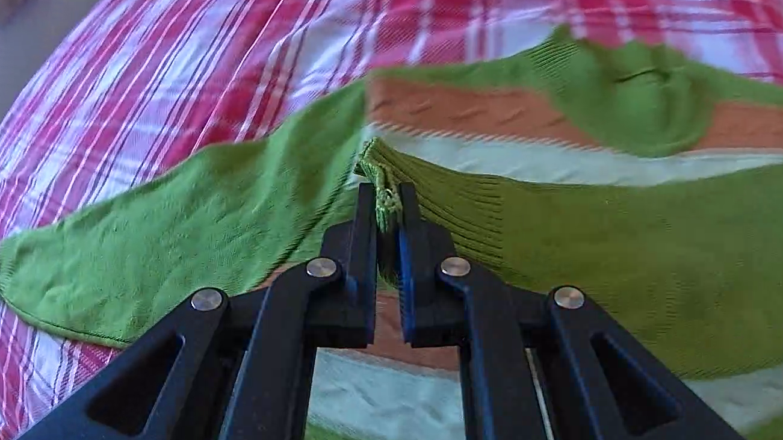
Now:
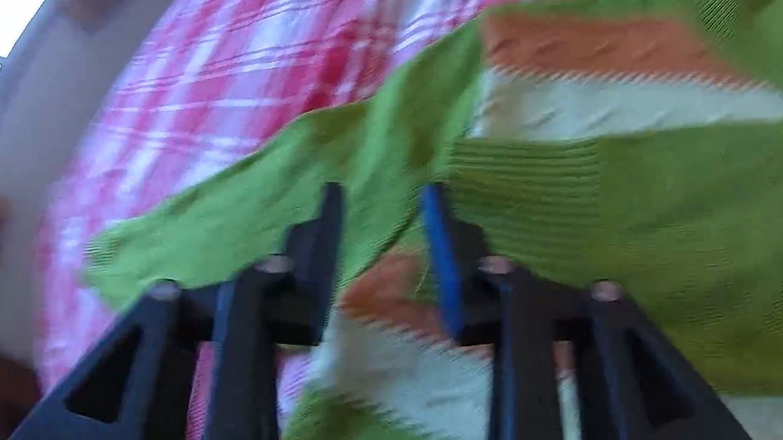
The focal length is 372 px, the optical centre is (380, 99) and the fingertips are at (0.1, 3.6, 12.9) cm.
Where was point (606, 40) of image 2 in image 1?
[474, 105]
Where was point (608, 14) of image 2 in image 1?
[479, 83]
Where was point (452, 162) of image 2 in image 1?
[336, 198]
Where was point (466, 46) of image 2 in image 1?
[353, 100]
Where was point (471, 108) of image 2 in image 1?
[354, 154]
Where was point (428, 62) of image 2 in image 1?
[319, 112]
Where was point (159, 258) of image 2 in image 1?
[63, 269]
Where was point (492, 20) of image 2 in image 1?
[376, 81]
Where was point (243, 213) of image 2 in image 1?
[148, 232]
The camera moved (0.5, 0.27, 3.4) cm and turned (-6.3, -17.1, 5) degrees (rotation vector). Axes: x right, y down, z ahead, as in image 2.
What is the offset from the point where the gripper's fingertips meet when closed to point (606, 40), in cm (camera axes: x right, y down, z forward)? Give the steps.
Same point in image 1: (474, 105)
Lens distortion: too large to triangulate
Estimated depth ≈ 15.5 cm
Right of the camera ≈ 11.0 cm
Down from the camera ≈ -2.9 cm
Offset = (right, down, depth) - fingertips = (11.0, -2.9, 15.5) - (0.1, 3.6, 12.9) = (10.9, -6.5, 2.6) cm
Is that point where the fingertips would close? no
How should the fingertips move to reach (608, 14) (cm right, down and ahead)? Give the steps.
Same point in image 1: (479, 83)
Lens distortion: too large to triangulate
Estimated depth ≈ 16.2 cm
Right of the camera ≈ 11.7 cm
Down from the camera ≈ -4.4 cm
Offset = (right, down, depth) - fingertips = (11.7, -4.4, 16.2) - (0.1, 3.6, 12.9) = (11.6, -8.0, 3.3) cm
Is that point where the fingertips would close? no
